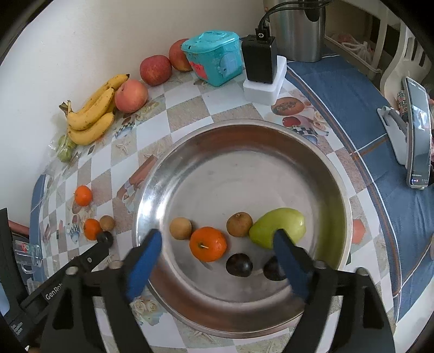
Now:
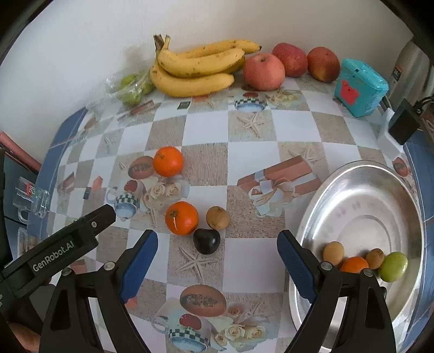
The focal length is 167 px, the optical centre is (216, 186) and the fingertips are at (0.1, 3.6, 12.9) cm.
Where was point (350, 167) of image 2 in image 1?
[177, 145]
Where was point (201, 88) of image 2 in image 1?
[96, 133]
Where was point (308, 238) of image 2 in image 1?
[153, 220]
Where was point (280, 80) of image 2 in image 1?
[140, 97]
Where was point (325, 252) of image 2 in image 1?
[171, 229]
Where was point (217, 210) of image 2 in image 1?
[103, 217]
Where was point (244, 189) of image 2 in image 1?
[120, 197]
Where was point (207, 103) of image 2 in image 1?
[102, 142]
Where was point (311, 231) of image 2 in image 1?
[156, 213]
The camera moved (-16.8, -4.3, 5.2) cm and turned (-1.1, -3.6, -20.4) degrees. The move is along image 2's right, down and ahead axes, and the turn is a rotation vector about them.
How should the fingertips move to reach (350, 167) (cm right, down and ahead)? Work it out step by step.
Same point in image 1: (177, 145)
Lens distortion: too large to triangulate
Depth by eye ≈ 14.2 cm
Right of the camera ≈ 15.2 cm
Down from the camera ≈ -2.2 cm
Offset = (right, down, depth) - fingertips = (15.2, -2.2, 14.2) - (0.1, 3.6, 12.9) = (15.1, -5.8, 1.3) cm
Between the fingers? no
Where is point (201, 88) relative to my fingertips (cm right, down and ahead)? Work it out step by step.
Same point in image 1: (96, 133)
Lens distortion: too large to triangulate
Depth by eye ≈ 25.2 cm
Right of the camera ≈ -2.5 cm
Down from the camera ≈ -16.9 cm
Offset = (right, down, depth) - fingertips = (-2.5, -16.9, 25.2) - (0.1, 3.6, 12.9) = (-2.6, -20.5, 12.3) cm
Between the fingers? no
